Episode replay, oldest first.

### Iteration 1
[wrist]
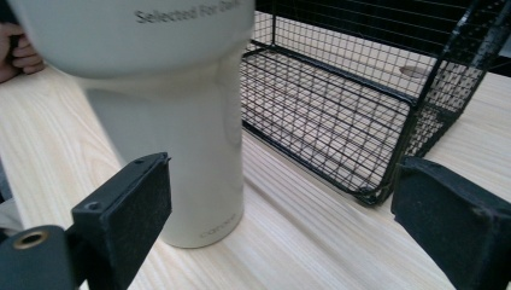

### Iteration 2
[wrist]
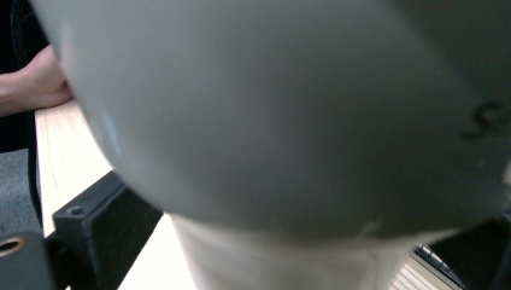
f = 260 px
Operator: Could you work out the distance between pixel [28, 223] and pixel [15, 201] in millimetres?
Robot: 171 millimeters.
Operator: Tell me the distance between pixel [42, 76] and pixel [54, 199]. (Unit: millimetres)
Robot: 204 millimeters.
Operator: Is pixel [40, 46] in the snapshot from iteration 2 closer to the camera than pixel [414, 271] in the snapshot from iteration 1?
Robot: No.
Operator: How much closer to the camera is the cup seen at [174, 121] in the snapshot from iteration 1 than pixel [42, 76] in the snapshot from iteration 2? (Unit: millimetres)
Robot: 217 millimeters.
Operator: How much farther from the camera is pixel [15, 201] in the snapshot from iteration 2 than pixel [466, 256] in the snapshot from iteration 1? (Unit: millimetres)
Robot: 1064 millimeters.
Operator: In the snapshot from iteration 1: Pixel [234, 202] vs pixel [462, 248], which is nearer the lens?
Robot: Pixel [462, 248].
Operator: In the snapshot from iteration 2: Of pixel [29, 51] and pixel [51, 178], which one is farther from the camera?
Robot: Pixel [29, 51].
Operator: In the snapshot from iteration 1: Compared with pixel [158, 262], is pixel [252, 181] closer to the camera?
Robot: No.
